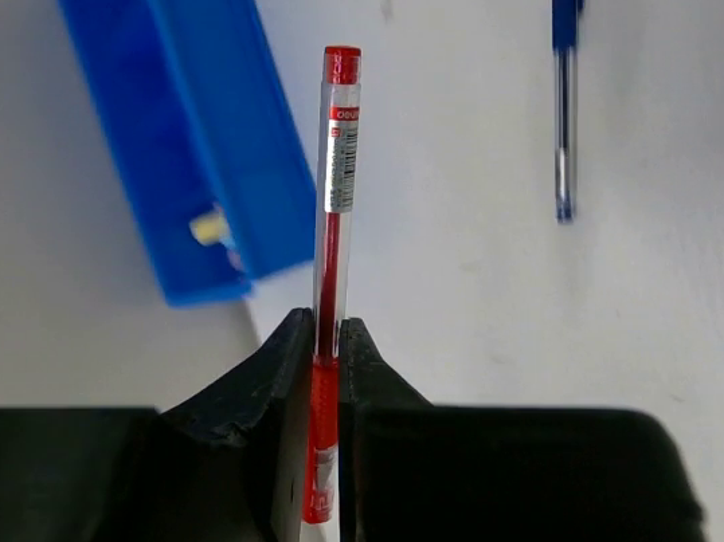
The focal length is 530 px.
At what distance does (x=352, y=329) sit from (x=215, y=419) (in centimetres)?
5.9

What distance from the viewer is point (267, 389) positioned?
9.1 cm

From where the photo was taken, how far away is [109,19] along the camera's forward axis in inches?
20.41

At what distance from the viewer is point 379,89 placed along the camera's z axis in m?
0.349

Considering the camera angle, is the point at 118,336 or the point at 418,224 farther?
the point at 118,336

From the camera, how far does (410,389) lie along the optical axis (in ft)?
0.301

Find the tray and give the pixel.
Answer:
(175, 93)

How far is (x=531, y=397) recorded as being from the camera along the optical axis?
1.106ft

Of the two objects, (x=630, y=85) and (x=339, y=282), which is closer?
(x=339, y=282)

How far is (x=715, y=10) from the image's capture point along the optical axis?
0.210 meters

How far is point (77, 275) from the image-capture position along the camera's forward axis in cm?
49.7

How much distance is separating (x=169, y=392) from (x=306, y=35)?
0.375m

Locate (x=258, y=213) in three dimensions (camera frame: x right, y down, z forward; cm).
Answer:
(-7.8, -4.3, 39.5)

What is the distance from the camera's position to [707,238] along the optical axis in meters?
0.237

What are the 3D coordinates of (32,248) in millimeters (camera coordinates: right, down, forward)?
(-304, -20, 475)

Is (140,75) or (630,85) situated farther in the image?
(140,75)

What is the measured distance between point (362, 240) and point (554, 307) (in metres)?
0.158

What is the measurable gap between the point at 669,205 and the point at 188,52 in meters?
0.320

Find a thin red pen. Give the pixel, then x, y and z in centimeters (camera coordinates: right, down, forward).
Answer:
(336, 185), at (-0.6, -2.1, 12.9)
